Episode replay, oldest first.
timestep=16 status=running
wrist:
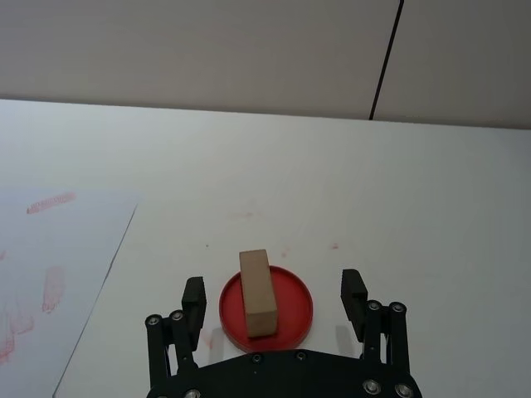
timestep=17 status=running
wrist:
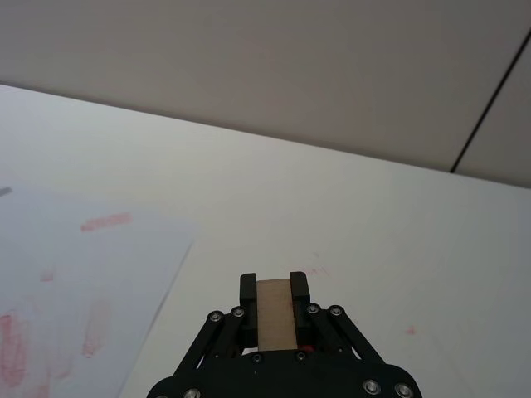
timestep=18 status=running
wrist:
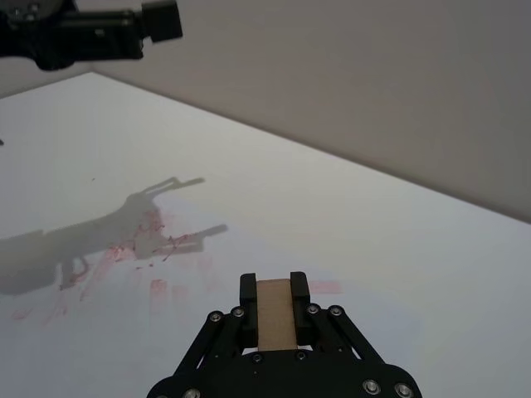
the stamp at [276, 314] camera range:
14.9 centimetres.
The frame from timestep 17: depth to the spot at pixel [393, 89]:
37.0 centimetres.
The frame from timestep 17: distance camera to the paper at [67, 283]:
24.3 centimetres.
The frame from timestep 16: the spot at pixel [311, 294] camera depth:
25.4 centimetres.
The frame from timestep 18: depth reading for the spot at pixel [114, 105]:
52.2 centimetres.
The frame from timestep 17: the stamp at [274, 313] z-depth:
15.0 centimetres.
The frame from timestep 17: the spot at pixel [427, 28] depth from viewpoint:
32.8 centimetres.
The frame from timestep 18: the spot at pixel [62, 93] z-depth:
55.5 centimetres.
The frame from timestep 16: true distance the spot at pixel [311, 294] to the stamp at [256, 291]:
6.5 centimetres.
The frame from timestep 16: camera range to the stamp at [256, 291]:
20.7 centimetres.
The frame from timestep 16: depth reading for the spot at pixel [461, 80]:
42.7 centimetres.
